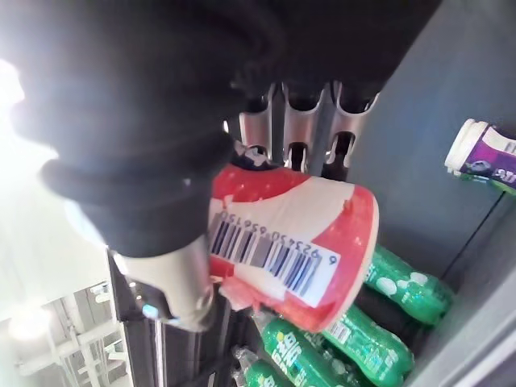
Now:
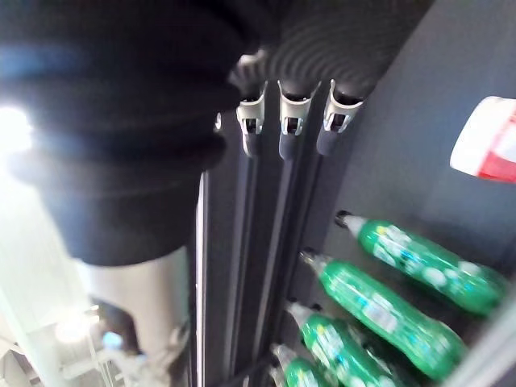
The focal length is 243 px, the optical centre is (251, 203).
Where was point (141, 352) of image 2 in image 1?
on the gripper
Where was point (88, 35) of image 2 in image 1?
on the gripper
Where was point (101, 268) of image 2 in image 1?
on the gripper
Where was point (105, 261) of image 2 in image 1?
on the gripper
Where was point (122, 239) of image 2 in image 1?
on the gripper
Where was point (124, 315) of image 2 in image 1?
on the gripper
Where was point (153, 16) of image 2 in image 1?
on the gripper
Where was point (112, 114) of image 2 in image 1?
on the gripper
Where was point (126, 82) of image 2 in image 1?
on the gripper
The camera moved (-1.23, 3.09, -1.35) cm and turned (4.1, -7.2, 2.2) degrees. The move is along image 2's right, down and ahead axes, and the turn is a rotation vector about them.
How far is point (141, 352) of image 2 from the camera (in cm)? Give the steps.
In image 1: it moves with the camera, so can't triangulate
Estimated depth ≈ 7.3 cm
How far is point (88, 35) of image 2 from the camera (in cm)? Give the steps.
In image 1: it moves with the camera, so can't triangulate
Estimated depth ≈ 3.8 cm
